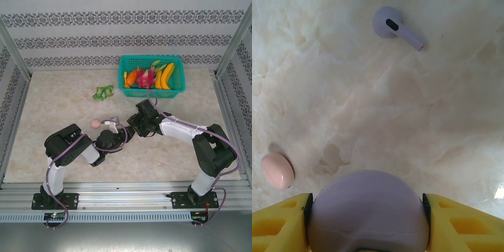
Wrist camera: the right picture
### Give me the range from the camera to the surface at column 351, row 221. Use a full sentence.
In this image, the depth of the surface at column 351, row 221 is roughly 73 mm.

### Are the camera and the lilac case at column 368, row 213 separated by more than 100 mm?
No.

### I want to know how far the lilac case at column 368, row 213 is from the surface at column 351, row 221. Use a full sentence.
The actual distance between the lilac case at column 368, row 213 and the surface at column 351, row 221 is close to 7 mm.

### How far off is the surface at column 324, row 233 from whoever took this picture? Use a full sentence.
Looking through the camera, the surface at column 324, row 233 is about 72 mm away.

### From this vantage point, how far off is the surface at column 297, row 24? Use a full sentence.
The camera sees the surface at column 297, row 24 at a depth of 163 mm.

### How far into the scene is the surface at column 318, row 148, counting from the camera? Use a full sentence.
The image puts the surface at column 318, row 148 at a depth of 205 mm.

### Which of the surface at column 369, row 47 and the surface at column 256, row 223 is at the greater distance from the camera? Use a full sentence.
Depth comparison of the surface at column 369, row 47 and the surface at column 256, row 223: the farther is the surface at column 369, row 47.

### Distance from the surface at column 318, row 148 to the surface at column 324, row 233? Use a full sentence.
distance from the surface at column 324, row 233 to the surface at column 318, row 148 is roughly 140 mm

